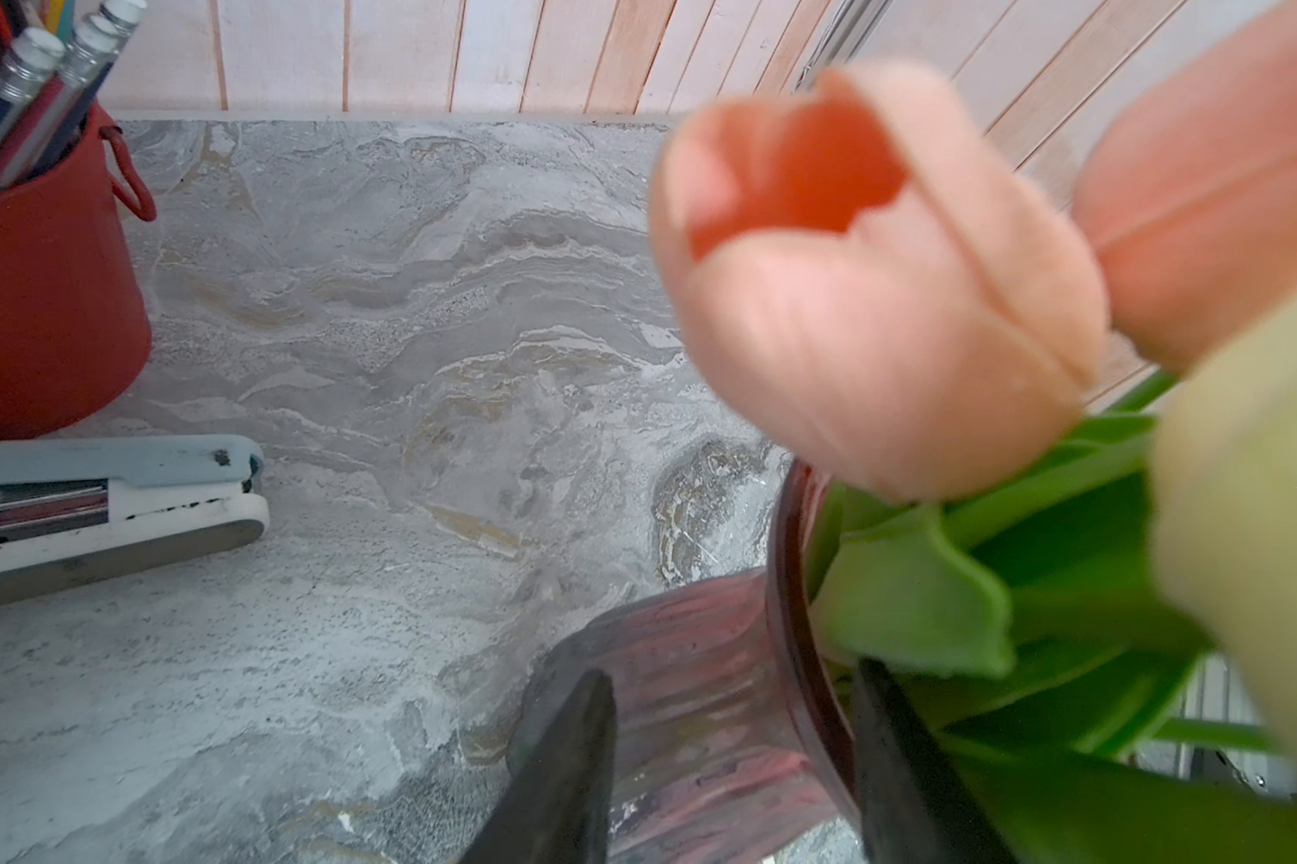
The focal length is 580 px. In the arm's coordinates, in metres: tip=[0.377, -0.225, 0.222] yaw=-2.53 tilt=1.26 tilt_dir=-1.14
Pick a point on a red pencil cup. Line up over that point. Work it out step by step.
Red pencil cup: at (52, 324)
Going straight down, the gripper lands at: (486, 830)
Error right in the picture ~ -0.192 m
Error up in the picture ~ 0.119 m
Picture right, in the arm's axes = (cos(yaw), sin(yaw)) = (cos(-2.53), sin(-2.53)) = (-0.819, -0.574)
Picture up, in the arm's axes = (-sin(yaw), cos(yaw)) = (0.574, -0.819)
Move = error right * picture right + error up * picture up = -0.192 * (-0.819, -0.574) + 0.119 * (0.574, -0.819) = (0.226, 0.013) m
Target = tip + move = (0.377, -0.225) + (0.226, 0.013) = (0.603, -0.212) m
Length of the move = sqrt(0.226**2 + 0.013**2) = 0.226 m
Already lined up (within 0.02 m)? 0.226 >= 0.02, so no
